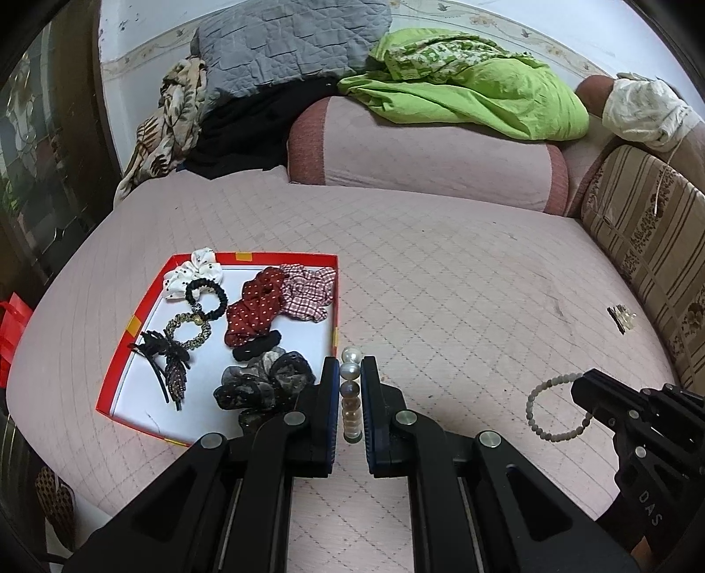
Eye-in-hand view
Depth to the spot at (272,128), please. (in centimetres) No need to be exact.
Answer: 58 centimetres.
Would the red box at (132,328) be more than 20 centimetres from the camera in this shot? (Y/N)
Answer: Y.
